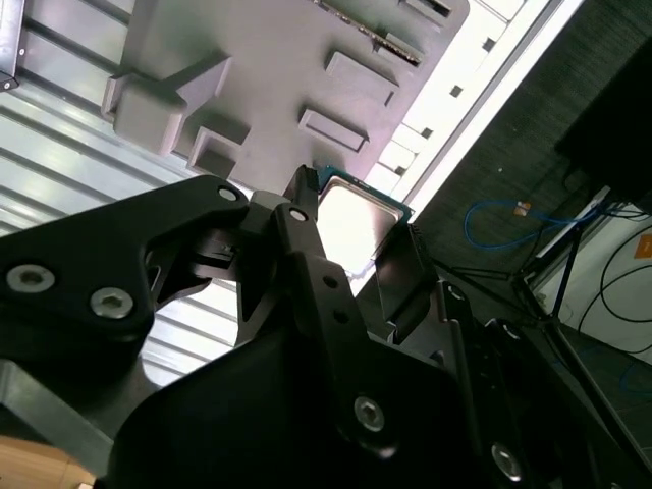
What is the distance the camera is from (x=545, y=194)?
4.216 feet

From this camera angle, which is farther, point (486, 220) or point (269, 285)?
point (486, 220)

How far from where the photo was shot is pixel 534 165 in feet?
4.059

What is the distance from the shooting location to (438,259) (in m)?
1.429

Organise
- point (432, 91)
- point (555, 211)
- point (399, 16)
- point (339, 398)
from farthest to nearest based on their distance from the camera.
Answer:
1. point (555, 211)
2. point (432, 91)
3. point (399, 16)
4. point (339, 398)

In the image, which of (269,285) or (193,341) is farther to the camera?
(193,341)

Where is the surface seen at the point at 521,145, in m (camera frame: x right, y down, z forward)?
(0.590, -0.292, 1.206)

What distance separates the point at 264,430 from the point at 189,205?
0.057 meters

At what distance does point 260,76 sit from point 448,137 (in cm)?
16.5

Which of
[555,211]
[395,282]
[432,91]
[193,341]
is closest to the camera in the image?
[395,282]

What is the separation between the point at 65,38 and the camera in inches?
12.10

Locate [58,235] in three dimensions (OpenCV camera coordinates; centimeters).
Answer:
(-4.8, -0.1, 7.2)

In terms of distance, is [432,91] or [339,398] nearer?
[339,398]

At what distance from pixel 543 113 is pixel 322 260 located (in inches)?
50.64

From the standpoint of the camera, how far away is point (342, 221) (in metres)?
0.161

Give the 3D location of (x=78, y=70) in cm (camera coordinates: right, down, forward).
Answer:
(-19.7, -13.8, 32.0)

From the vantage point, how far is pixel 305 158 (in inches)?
13.75

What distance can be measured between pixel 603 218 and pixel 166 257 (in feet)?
4.574

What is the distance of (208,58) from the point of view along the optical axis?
0.292 m

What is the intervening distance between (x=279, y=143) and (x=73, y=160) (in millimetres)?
189

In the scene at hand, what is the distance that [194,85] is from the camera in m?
0.237

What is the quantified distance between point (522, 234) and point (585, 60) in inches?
21.65

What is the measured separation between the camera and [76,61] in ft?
1.038
